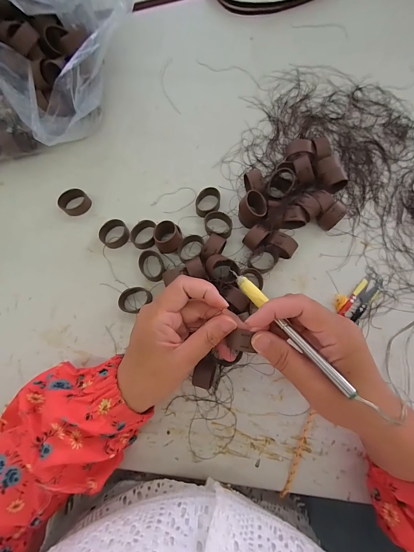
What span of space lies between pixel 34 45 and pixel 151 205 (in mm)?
228

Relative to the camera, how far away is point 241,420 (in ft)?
0.971

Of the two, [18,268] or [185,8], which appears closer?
[18,268]

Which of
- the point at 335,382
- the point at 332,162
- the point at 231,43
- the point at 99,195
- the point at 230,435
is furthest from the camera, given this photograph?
the point at 231,43

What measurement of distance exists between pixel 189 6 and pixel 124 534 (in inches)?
25.10

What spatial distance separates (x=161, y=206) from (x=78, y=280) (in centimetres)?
13.8

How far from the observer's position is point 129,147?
37.7 cm

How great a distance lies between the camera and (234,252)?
1.127 ft

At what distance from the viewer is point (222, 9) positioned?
1.378 ft

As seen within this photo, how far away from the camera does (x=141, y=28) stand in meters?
0.413

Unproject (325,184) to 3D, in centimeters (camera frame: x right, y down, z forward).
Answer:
(14.3, -11.1, 33.2)

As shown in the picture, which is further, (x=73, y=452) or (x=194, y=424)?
(x=194, y=424)

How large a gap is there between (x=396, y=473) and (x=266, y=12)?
598 millimetres

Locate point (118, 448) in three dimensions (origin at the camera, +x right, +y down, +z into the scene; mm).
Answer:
(-76, 148, 236)

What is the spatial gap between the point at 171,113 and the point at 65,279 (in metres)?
0.267

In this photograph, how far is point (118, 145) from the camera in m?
0.379

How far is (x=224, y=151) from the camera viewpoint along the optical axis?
1.230 ft

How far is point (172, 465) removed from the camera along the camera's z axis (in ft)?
0.937

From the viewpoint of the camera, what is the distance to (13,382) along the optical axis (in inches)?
12.05

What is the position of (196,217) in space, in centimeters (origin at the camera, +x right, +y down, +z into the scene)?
(-1.3, -7.5, 35.6)

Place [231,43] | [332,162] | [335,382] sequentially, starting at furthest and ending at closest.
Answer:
1. [231,43]
2. [332,162]
3. [335,382]

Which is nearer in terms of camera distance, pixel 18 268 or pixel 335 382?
pixel 335 382

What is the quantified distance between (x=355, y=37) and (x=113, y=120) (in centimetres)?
37.6
